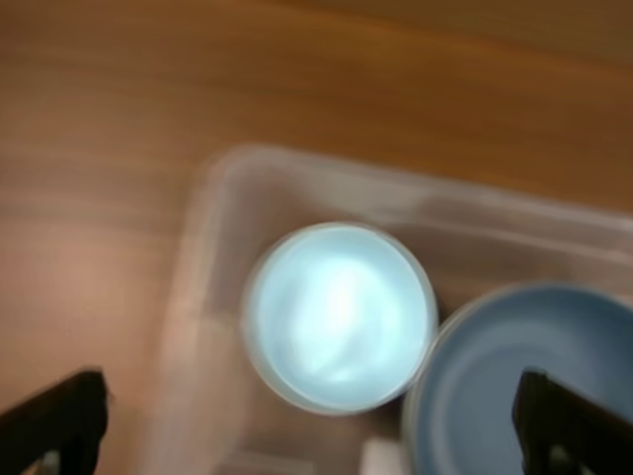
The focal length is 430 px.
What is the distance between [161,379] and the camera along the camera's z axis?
324mm

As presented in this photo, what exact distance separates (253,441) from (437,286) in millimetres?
187

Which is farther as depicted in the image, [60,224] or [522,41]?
[522,41]

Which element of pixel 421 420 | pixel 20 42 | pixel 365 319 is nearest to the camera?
pixel 421 420

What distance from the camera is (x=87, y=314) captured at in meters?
0.332

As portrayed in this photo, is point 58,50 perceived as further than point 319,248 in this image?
Yes

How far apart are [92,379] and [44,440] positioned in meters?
0.018

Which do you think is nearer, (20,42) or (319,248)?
(319,248)

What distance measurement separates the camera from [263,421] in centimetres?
32.2

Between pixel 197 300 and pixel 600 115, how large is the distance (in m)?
0.406

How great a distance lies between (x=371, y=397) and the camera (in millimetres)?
278

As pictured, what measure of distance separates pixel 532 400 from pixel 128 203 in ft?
1.116

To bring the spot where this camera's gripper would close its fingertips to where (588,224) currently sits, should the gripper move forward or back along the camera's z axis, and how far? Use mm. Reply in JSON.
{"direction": "forward", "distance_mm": 146}

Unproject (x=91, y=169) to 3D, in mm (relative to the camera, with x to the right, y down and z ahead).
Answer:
(-191, -57, 360)

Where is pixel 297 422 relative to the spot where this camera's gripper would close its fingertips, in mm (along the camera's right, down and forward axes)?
(-13, 106, 228)

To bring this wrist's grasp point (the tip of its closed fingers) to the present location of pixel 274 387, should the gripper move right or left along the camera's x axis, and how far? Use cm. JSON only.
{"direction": "left", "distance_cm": 3.1}

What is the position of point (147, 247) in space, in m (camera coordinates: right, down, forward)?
(-0.138, 0.008, 0.348)

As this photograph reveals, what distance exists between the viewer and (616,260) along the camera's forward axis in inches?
11.30

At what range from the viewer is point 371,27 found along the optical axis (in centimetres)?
41.2

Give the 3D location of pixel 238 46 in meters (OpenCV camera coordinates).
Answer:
(-0.073, -0.177, 0.397)

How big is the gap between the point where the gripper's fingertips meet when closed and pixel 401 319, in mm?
223

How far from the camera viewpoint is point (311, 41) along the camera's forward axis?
0.404 metres

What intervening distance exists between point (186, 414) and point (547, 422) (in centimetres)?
29.4

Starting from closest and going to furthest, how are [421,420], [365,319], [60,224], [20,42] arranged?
1. [421,420]
2. [365,319]
3. [60,224]
4. [20,42]

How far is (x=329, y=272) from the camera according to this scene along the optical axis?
0.316 m

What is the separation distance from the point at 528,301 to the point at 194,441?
0.262m

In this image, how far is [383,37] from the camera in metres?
0.410
